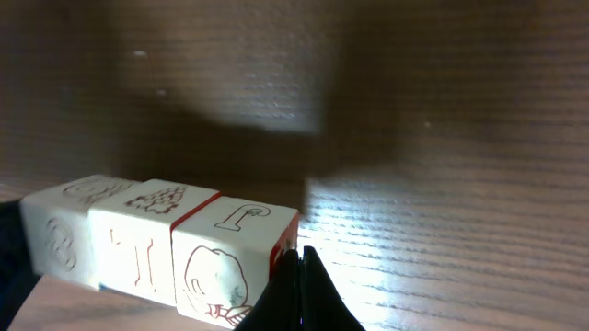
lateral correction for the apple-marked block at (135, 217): Left.
